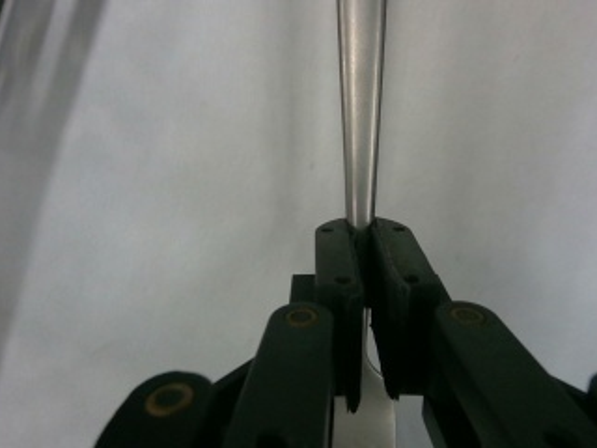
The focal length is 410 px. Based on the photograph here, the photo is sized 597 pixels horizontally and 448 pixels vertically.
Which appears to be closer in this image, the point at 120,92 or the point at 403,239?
the point at 403,239

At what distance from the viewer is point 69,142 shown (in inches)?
4.92

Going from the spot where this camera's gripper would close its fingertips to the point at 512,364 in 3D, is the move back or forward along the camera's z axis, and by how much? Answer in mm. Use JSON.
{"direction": "back", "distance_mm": 61}

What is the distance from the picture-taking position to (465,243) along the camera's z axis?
130mm

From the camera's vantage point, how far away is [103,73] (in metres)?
0.12

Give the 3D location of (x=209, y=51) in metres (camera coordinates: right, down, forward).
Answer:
(-0.027, -0.052, 0.124)

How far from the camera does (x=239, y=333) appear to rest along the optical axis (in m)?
0.13

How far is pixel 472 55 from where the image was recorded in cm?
12.6

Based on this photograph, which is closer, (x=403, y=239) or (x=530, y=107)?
(x=403, y=239)

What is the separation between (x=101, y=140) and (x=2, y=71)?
0.03 metres

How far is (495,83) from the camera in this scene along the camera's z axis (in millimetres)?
127

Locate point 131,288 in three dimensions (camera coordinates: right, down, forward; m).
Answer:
(-0.051, 0.020, 0.128)

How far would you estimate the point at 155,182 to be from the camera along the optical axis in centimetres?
12.6

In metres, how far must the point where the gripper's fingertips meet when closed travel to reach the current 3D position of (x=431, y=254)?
0.03

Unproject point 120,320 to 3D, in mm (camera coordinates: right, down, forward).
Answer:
(-55, 30, 128)

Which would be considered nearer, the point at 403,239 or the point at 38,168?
the point at 403,239

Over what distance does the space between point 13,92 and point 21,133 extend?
12 millimetres

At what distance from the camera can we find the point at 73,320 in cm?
12.8

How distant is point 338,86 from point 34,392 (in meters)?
0.13

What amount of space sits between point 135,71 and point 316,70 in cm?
5.4

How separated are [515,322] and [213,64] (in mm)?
129

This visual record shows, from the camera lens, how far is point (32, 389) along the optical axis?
0.13 m

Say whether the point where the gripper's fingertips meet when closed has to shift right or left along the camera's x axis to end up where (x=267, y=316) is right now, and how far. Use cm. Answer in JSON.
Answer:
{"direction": "left", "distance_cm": 2.7}

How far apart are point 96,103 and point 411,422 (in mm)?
138

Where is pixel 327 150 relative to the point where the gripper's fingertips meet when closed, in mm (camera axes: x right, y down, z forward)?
(-8, -31, 15)
